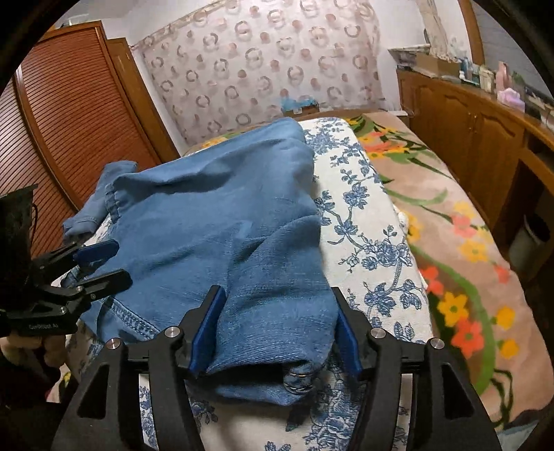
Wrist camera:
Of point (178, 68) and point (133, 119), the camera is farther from point (178, 68).
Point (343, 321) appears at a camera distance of 3.4 inches.
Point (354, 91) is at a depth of 58.6 inches.
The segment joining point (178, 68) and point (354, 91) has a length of 65.1 inches.
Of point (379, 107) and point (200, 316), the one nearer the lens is point (200, 316).
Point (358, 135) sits 35.5 inches from the camera.
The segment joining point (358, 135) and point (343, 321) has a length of 40.8 inches.
